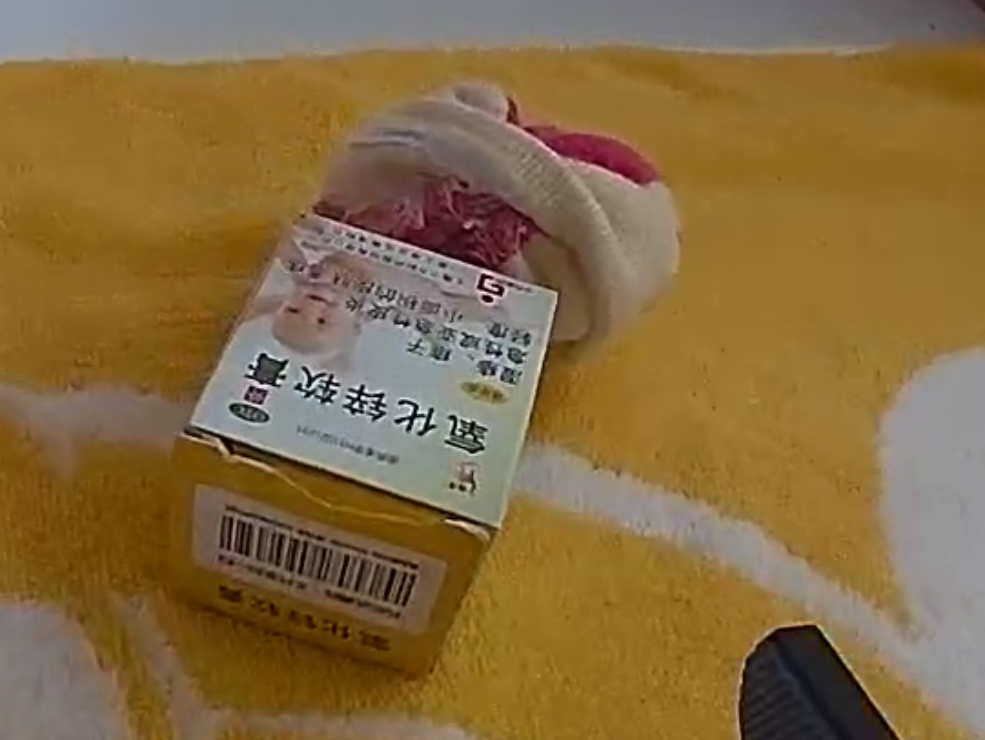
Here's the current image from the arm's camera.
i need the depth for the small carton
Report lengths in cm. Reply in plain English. Roughly 15.1 cm from the viewpoint.
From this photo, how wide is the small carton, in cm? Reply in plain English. 4.3 cm wide.
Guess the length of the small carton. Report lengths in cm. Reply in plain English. Approximately 6.2 cm.
